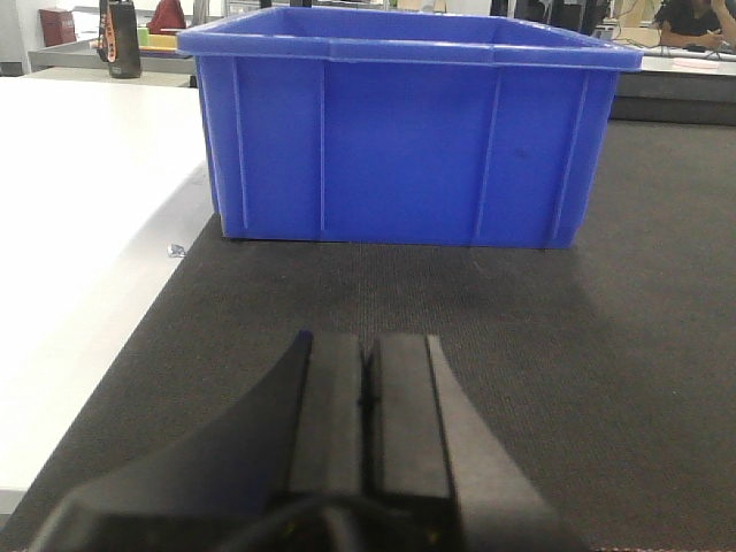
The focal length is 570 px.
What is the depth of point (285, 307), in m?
0.403
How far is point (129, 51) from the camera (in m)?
1.348
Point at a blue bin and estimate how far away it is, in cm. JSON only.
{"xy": [408, 128], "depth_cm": 45.5}
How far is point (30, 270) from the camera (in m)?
0.479
